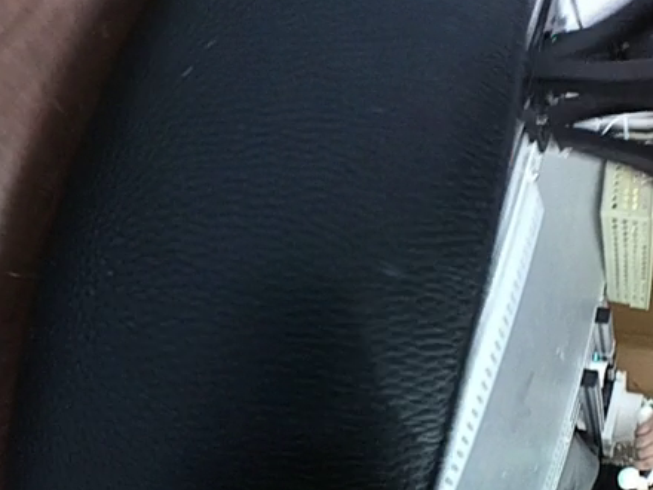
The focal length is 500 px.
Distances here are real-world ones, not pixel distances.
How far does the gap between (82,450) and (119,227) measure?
51 mm

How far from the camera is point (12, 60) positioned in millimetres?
108

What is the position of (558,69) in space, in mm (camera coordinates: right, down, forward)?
(80, -63, 154)

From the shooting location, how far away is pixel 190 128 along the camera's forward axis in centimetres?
11.0

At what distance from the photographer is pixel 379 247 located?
0.108 metres

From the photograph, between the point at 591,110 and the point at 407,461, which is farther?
the point at 591,110

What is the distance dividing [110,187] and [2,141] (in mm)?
36

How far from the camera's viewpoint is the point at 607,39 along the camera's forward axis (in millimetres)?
151

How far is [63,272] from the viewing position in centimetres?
10.8

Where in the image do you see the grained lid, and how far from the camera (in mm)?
(279, 245), 106 mm

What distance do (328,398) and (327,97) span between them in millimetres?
67

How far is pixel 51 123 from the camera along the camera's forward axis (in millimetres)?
119

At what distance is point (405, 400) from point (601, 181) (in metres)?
0.739

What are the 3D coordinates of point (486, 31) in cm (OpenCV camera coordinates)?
(4.1, -5.6, 11.8)

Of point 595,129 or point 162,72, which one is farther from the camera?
point 595,129

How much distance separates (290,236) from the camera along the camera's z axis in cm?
10.7

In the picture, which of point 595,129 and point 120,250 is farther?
point 595,129

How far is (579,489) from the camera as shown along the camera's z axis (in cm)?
78.2
